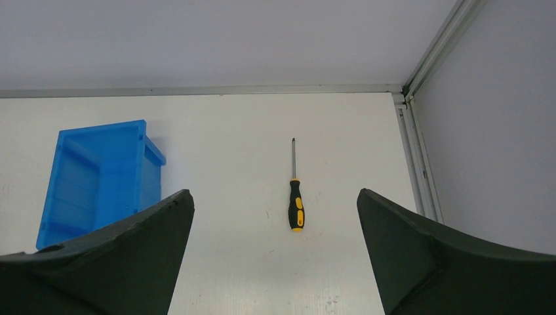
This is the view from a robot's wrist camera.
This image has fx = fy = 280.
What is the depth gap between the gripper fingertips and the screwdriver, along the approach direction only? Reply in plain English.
Approximately 0.178m.

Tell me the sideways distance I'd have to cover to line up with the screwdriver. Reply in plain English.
Looks like 0.034m to the right.

